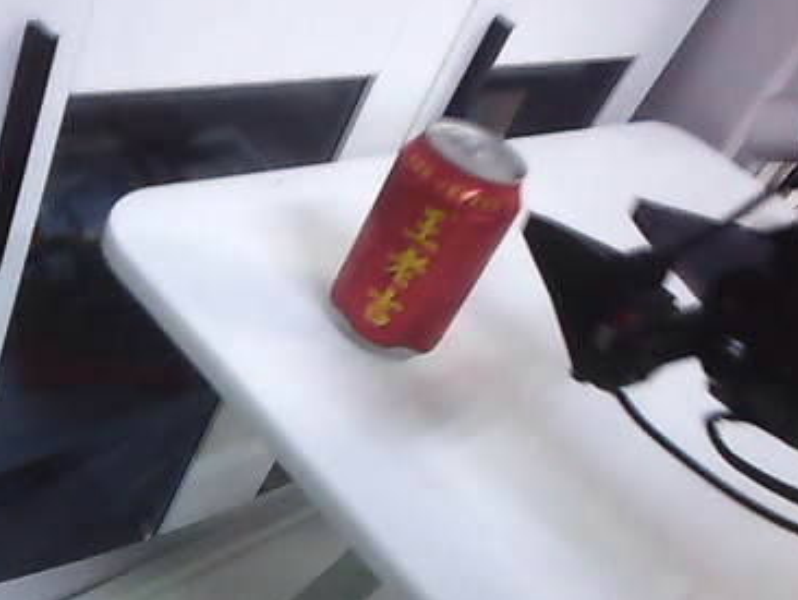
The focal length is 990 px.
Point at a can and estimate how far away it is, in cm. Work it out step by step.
Position in the image: (428, 241)
Opposite edges: (375, 347), (486, 129)
Span in the image = √((486 − 375)² + (347 − 129)²) = 245 px
Physical span ≈ 12.1 cm
Distance from the camera = focal length × physical span ÷ span in the image = 990 × 12.1 ÷ 245 = 48.9 cm
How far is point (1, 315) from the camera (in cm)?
59.9
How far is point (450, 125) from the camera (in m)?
0.484
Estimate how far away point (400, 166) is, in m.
0.472
